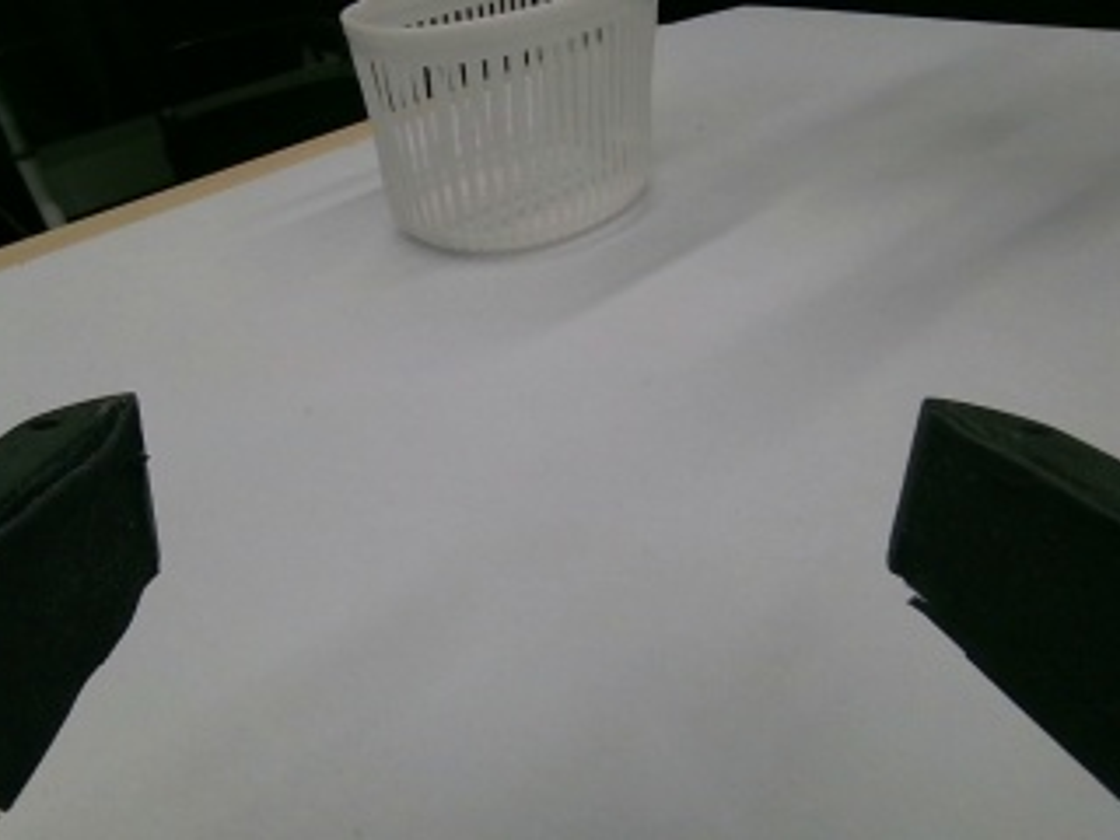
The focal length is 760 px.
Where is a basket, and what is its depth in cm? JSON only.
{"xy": [509, 117], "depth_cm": 29.6}
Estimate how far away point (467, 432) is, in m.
0.240
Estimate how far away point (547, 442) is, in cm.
23.2
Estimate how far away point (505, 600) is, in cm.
18.7
